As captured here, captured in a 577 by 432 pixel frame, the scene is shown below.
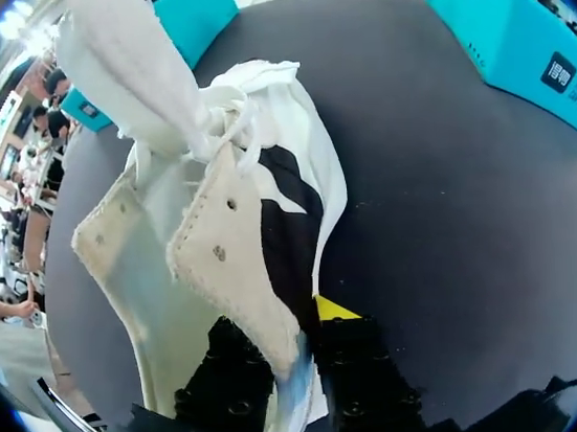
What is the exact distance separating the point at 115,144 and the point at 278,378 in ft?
1.395

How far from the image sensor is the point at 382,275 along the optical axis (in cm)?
13.2

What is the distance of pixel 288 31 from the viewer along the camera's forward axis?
0.790 feet

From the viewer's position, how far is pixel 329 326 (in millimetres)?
79

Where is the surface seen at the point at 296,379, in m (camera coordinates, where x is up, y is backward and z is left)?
(-0.063, -0.068, -0.003)

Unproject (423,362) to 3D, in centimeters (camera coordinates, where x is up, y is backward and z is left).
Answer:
(-10.1, -10.5, -9.1)

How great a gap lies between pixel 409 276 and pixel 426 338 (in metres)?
0.047

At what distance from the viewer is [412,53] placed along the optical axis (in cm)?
17.5

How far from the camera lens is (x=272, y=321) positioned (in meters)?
0.065

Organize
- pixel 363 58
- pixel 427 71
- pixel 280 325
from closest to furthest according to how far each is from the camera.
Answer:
pixel 280 325 < pixel 427 71 < pixel 363 58

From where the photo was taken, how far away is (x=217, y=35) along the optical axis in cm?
29.9

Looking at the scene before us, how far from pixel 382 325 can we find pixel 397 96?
0.192 meters

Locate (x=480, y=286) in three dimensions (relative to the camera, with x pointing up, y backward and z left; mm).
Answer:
(-50, -106, -135)

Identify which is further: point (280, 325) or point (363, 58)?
point (363, 58)

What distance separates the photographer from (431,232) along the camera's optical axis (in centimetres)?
12.9

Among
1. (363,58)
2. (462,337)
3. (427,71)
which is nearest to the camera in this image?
(462,337)

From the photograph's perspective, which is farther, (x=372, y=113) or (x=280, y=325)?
(x=372, y=113)

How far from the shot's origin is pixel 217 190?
0.067 m

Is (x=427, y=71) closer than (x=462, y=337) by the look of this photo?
No

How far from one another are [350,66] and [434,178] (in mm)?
148

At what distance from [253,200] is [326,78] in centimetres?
18.2

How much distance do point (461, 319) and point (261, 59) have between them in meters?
0.340

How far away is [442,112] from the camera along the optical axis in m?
0.148
